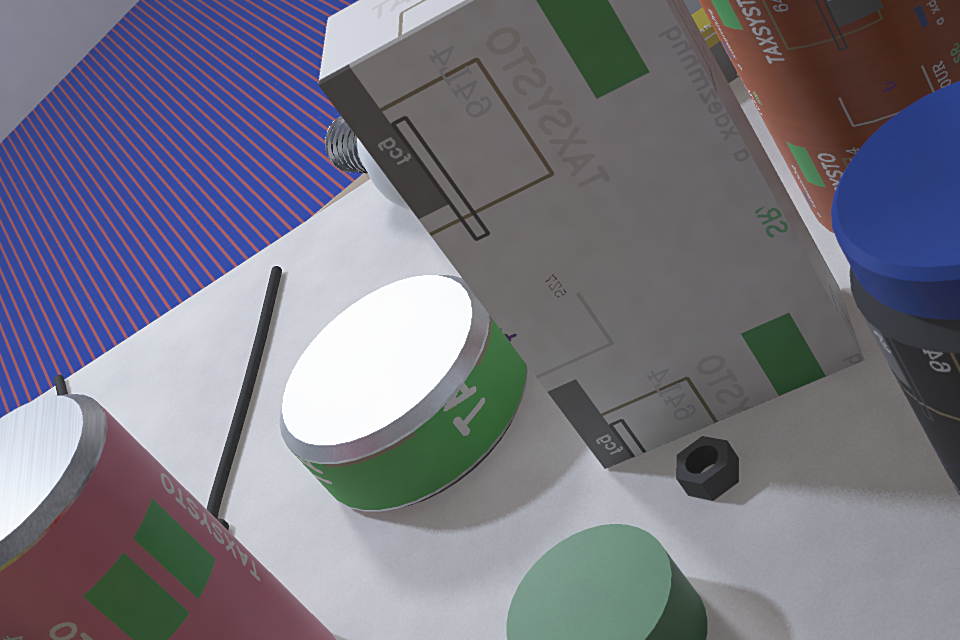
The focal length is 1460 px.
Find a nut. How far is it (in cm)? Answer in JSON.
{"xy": [701, 460], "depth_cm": 42.8}
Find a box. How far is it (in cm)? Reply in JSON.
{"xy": [596, 203], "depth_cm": 39.0}
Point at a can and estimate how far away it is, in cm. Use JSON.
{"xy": [402, 394], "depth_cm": 47.5}
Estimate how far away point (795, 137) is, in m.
0.434
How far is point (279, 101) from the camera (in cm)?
274.5
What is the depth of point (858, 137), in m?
0.418
